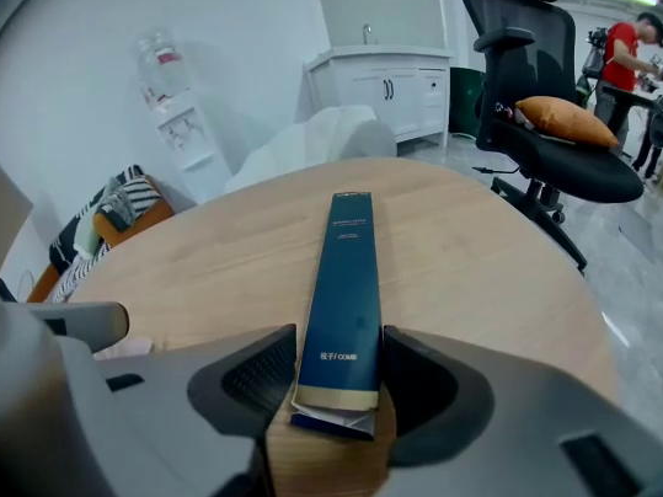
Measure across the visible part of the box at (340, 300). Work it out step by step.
Actual size ≈ 3.9 cm
Opposite edges: (311, 299), (379, 302)
Apparent size = √((379 - 311)² + (302 - 299)²) = 68 px
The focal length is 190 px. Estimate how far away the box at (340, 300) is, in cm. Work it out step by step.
Depth = focal length · actual size / apparent size = 190 · 3.9 / 68 = 10.9 cm
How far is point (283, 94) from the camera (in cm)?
108.3
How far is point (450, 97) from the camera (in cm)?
130.1
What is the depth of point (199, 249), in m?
0.207
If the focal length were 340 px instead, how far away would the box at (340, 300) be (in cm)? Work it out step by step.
Depth = focal length · actual size / apparent size = 340 · 3.9 / 68 = 19.5 cm
